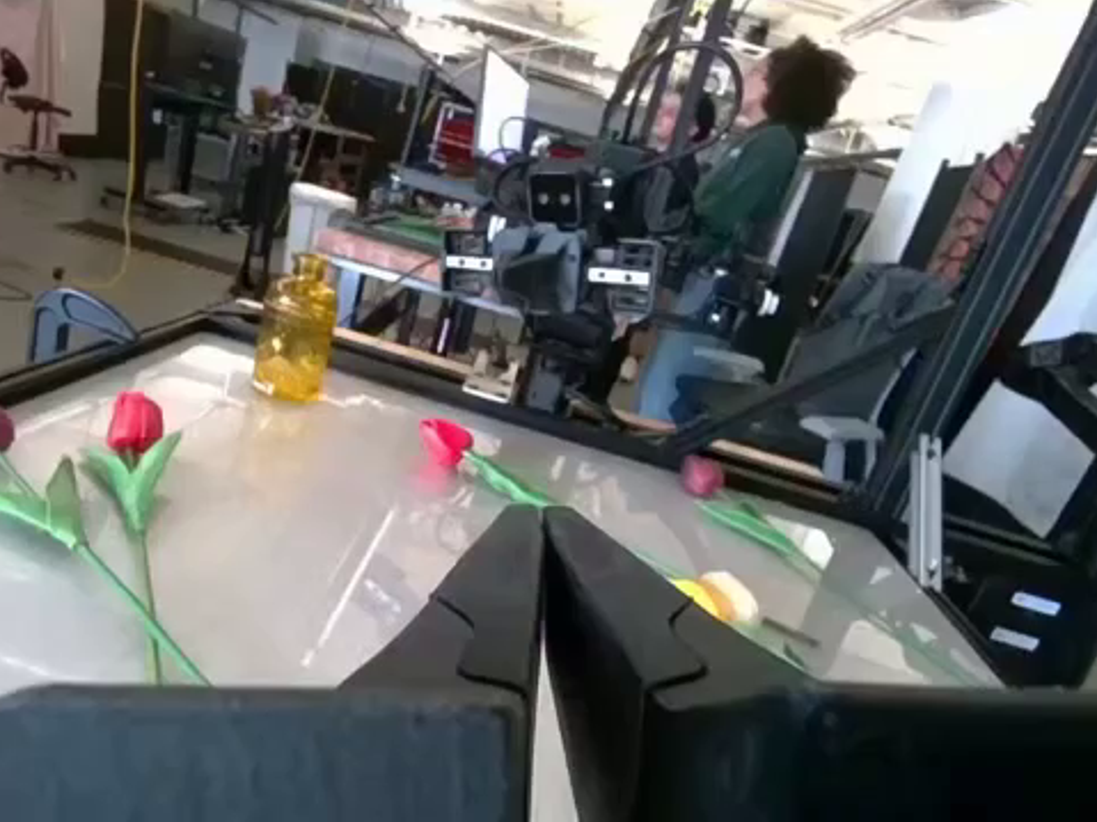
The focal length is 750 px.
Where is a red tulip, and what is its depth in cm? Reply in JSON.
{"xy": [136, 431], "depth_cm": 47.5}
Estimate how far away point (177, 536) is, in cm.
42.0
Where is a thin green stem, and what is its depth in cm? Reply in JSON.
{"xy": [95, 559], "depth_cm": 36.5}
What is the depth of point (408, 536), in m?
0.49
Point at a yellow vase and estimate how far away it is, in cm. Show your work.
Location: (298, 321)
Edges: (285, 396), (309, 254)
Apparent size = √((309 − 285)² + (396 − 254)²) = 144 px
True size ≈ 12.8 cm
Distance = focal length × true size ÷ apparent size = 750 × 12.8 ÷ 144 = 66.7 cm
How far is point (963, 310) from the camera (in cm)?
67.9
